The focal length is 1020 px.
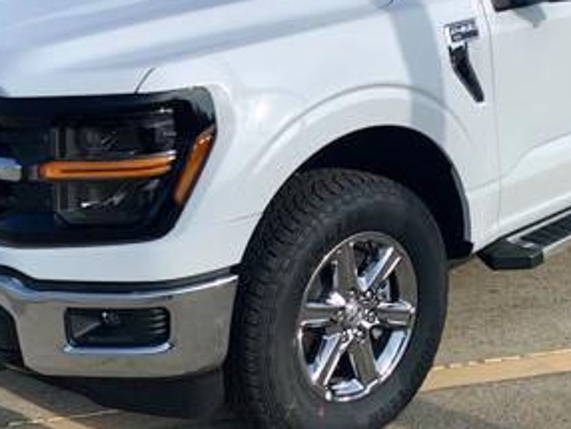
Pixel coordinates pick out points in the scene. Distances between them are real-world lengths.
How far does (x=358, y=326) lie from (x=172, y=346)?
2.15 ft

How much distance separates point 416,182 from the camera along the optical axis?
11.2 ft

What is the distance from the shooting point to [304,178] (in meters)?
2.98

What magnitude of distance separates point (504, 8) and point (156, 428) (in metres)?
1.81

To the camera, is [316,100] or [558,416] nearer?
[316,100]

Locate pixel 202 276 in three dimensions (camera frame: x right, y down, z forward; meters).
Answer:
(-0.22, 0.16, 2.72)

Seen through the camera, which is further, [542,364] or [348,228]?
[542,364]

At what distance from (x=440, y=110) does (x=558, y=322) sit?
4.32ft

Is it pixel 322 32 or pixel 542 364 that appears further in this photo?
pixel 542 364

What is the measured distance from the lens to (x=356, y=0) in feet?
10.3

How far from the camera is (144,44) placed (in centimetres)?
279

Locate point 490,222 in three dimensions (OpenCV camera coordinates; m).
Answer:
(0.70, 0.03, 3.48)

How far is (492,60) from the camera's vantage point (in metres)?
3.33

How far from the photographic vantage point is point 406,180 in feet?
11.2

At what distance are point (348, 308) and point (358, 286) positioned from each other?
74 mm

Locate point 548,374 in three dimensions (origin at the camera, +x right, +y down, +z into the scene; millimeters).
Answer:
(934, 565, 3659)

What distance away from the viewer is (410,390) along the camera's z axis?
3.31 metres

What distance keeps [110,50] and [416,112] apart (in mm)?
953

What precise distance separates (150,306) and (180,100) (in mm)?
536

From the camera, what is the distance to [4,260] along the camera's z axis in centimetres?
278

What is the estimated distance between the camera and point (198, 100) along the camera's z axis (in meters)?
2.63
